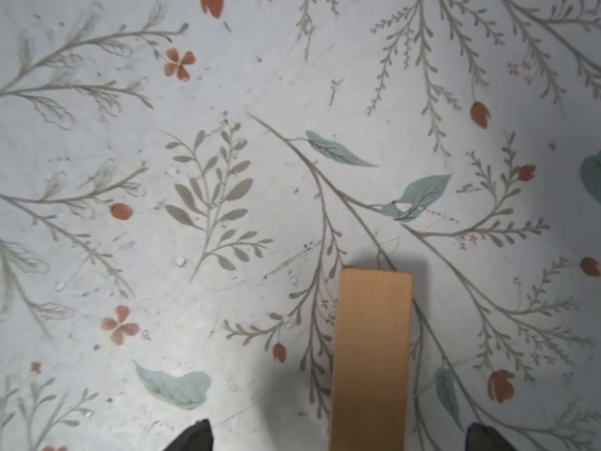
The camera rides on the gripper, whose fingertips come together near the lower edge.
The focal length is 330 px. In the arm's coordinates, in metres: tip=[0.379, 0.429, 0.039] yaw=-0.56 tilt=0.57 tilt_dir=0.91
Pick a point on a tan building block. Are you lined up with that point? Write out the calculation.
Tan building block: at (368, 391)
Spot straight below the gripper: (344, 432)
Offset right in the image ≈ 0.008 m
Offset up in the image ≈ 0.012 m
Image right, in the arm's axes = (cos(yaw), sin(yaw)) = (cos(-0.56), sin(-0.56)) = (0.847, -0.531)
Image up, in the arm's axes = (-sin(yaw), cos(yaw)) = (0.531, 0.847)
Move = offset right * image right + offset up * image up = 0.008 * (0.847, -0.531) + 0.012 * (0.531, 0.847) = (0.013, 0.006) m
New position = tip + move = (0.379, 0.429) + (0.013, 0.006) = (0.392, 0.435) m
Distance to move = sqrt(0.013^2 + 0.006^2) = 0.014 m
Lined up (within 0.02 m)? 0.014 < 0.02, so yes
